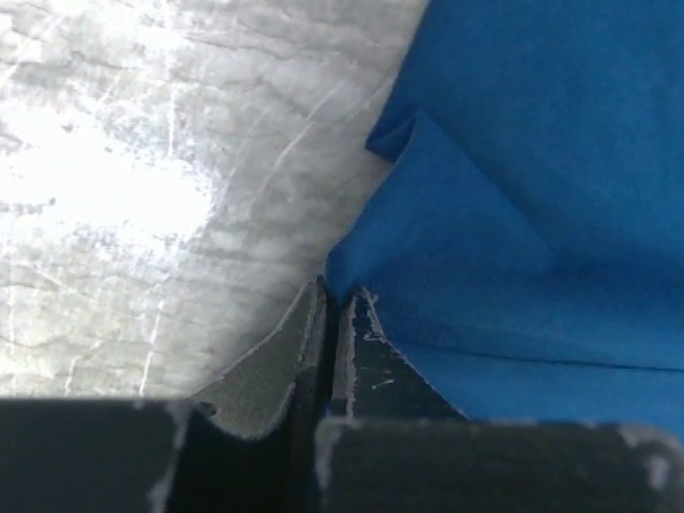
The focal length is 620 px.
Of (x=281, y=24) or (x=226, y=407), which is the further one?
(x=281, y=24)

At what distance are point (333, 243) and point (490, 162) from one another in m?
0.05

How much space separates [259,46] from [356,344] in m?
0.10

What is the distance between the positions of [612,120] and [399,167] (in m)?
0.07

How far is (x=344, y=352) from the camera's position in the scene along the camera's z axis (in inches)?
4.07

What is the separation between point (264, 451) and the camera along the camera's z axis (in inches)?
1.93

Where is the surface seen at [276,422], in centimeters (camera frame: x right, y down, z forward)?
(-0.7, 1.9, 7.1)

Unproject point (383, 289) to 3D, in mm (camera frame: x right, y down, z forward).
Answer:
(13, 10, 190)

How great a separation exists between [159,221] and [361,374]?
0.11m

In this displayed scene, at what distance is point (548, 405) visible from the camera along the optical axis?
215 millimetres

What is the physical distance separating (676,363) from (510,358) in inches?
2.52

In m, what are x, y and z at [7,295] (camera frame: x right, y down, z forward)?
(-0.101, 0.012, 0.189)

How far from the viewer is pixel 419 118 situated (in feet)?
0.58

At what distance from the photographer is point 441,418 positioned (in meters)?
0.08

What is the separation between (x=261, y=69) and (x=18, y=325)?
0.360 ft

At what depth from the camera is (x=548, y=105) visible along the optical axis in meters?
0.18

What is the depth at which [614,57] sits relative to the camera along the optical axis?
17.4 centimetres

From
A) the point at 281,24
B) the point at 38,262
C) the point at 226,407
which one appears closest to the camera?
the point at 226,407

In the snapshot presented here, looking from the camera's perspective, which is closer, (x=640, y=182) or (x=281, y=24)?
(x=281, y=24)

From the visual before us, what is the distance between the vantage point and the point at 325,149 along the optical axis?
179 mm

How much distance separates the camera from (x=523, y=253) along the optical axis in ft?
0.65

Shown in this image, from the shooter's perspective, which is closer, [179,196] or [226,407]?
[226,407]

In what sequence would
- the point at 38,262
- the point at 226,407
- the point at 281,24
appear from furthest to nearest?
the point at 38,262, the point at 281,24, the point at 226,407
